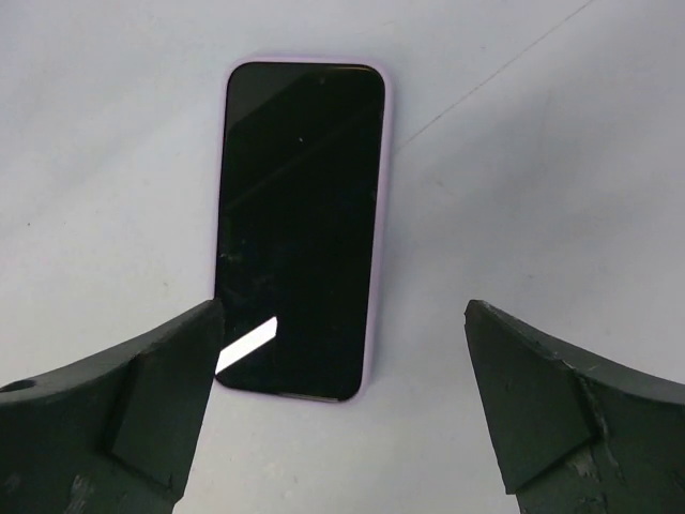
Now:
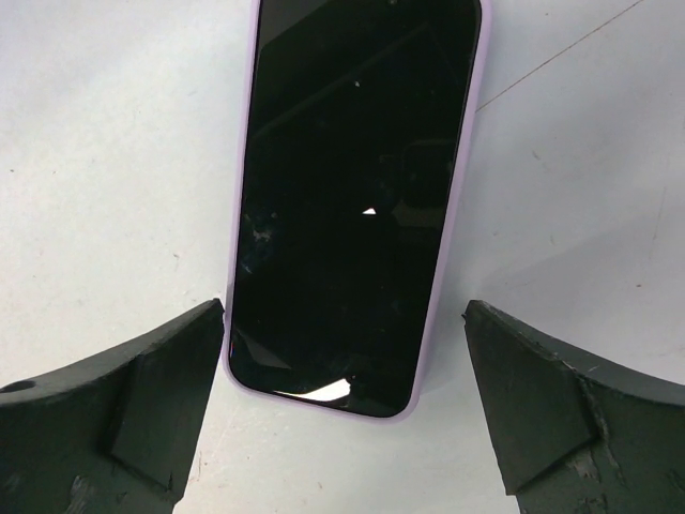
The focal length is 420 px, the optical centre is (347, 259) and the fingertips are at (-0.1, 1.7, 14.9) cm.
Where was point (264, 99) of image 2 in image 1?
[232, 156]
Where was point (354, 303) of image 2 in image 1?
[311, 309]
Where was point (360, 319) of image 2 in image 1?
[316, 321]
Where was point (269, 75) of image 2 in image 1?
[234, 139]
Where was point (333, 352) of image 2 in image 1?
[296, 350]
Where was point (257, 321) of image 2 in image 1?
[233, 329]
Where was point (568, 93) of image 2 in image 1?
[457, 137]
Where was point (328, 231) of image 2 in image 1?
[285, 253]
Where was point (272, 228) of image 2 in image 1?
[242, 252]
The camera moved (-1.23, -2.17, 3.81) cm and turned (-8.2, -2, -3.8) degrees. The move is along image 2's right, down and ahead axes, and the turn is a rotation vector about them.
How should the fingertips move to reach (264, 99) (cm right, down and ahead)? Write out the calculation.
Same point in image 1: (232, 156)
Lens distortion: small
With the camera's turn undone = (232, 156) rotated by (8.2, 2, 3.8) degrees = (252, 83)
Shift in y = 83 - 99 = -16 px
Pixels from centre = 83 - 259 = -176 px
Depth = (focal length · move down - pixels from centre · move ahead) / shift = (420 · (-2.17) - (-176) · 3.81) / (-16) = (-911.4 - (-670.56)) / (-16) = -240.84 / (-16) = 15.1 cm
Right of the camera = (x - centre x) · depth / focal length = (264 - 347) · 15.1 / 420 = -3.0 cm
Down from the camera = (y - centre y) · depth / focal length = (99 - 259) · 15.1 / 420 = -5.8 cm
Offset = (right, down, depth) - fingertips = (-3.0, -5.8, 15.1) - (-0.1, 1.7, 14.9) = (-2.9, -7.5, 0.2) cm
Between the fingers? no
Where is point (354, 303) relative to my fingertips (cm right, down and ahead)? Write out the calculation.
Same point in image 1: (311, 309)
Lens distortion: small
With the camera's turn undone = (311, 309) rotated by (8.2, 2, 3.8) degrees = (325, 247)
Shift in y = 247 - 303 = -56 px
Pixels from centre = 247 - 259 = -12 px
Depth = (focal length · move down - pixels from centre · move ahead) / shift = (420 · (-2.17) - (-12) · 3.81) / (-56) = (-911.4 - (-45.72)) / (-56) = -865.68 / (-56) = 15.5 cm
Right of the camera = (x - centre x) · depth / focal length = (354 - 347) · 15.5 / 420 = 0.3 cm
Down from the camera = (y - centre y) · depth / focal length = (303 - 259) · 15.5 / 420 = 1.6 cm
Offset = (right, down, depth) - fingertips = (0.3, 1.6, 15.5) - (-0.1, 1.7, 14.9) = (0.4, -0.1, 0.6) cm
Between the fingers? yes
